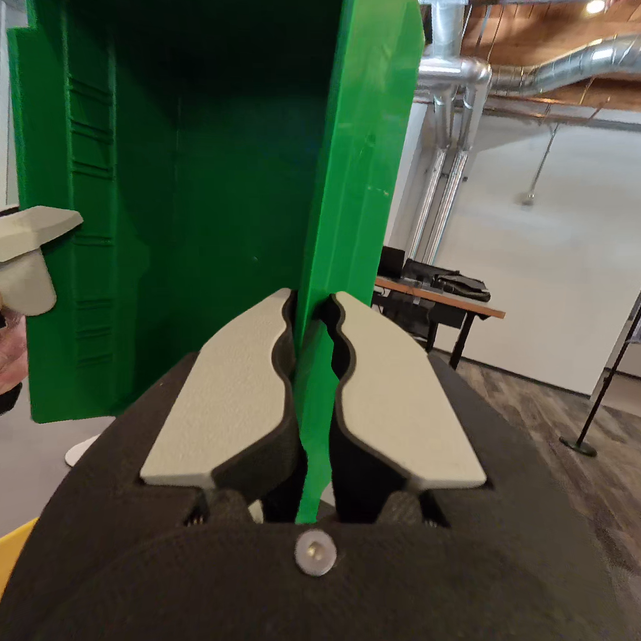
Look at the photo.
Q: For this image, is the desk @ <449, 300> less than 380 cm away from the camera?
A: Yes.
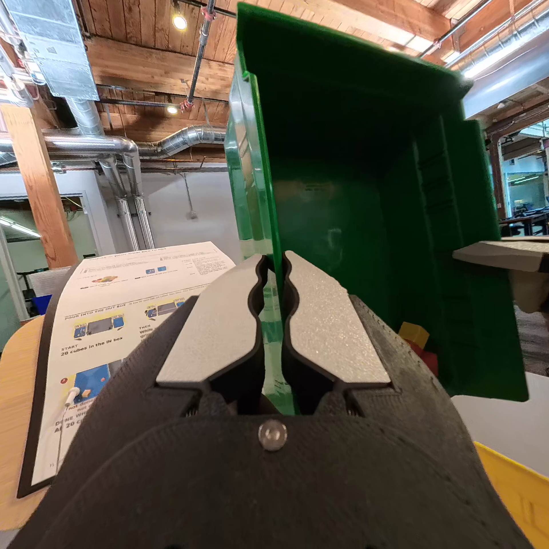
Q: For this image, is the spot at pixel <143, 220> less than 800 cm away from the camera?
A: Yes.
